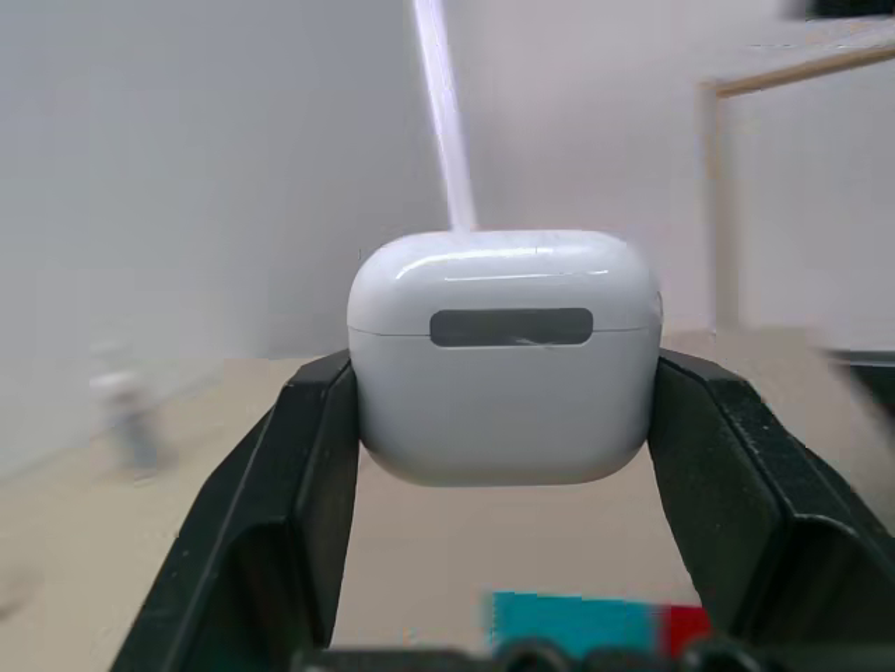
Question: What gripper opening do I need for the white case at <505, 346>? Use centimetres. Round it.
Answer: 5cm.

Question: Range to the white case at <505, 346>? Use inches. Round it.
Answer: 3in.

